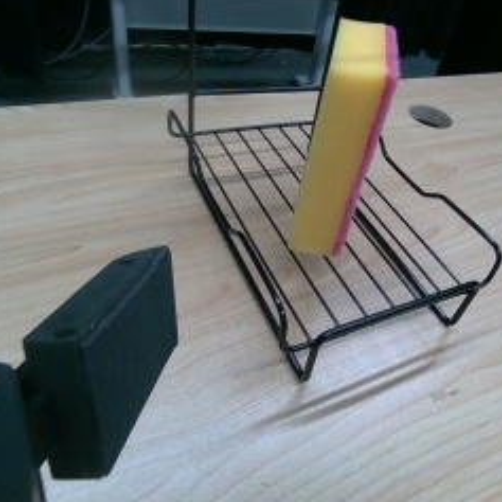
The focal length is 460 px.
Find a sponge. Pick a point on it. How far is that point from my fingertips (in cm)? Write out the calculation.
Where the fingertips would meet: pixel (342, 278), depth ≈ 11.4 cm
Sponge: pixel (363, 68), depth ≈ 19.4 cm
Forward = object depth − fingertip depth = 19.4 − 11.4 = 8.0 cm
Right of the fingertips ≈ 1.6 cm
Down from the fingertips ≈ -8.3 cm
Straight-line distance = √(forward² + right² + down²) = √(8.0² + 1.6² + (-8.3)²) = 11.6 cm
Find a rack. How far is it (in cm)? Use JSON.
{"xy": [409, 265], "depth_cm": 32.6}
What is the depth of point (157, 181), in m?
0.341
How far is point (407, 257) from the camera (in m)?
0.332
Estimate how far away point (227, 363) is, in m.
0.245
